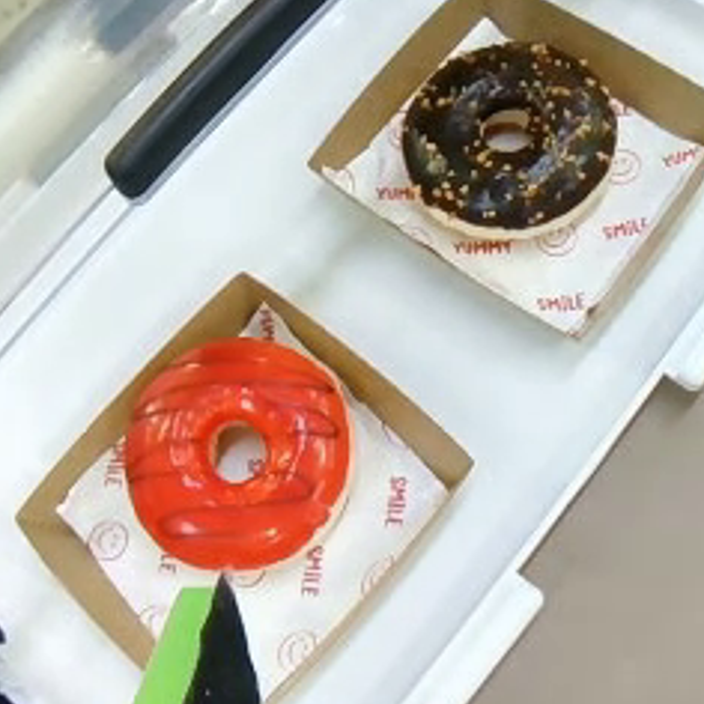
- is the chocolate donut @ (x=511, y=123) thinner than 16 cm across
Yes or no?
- yes
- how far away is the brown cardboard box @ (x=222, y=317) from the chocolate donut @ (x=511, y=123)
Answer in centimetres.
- 14.8 cm
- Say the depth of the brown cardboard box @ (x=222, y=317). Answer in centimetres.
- 43.6 cm
